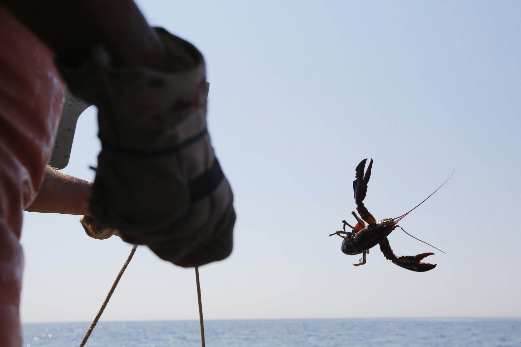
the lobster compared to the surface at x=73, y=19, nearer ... The surface at x=73, y=19.
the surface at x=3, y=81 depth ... 539 millimetres.
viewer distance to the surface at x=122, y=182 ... 533 millimetres.
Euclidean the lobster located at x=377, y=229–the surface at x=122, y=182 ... 915 millimetres.
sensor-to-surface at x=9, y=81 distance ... 541 millimetres.
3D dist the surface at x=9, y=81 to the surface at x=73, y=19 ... 76 millimetres.
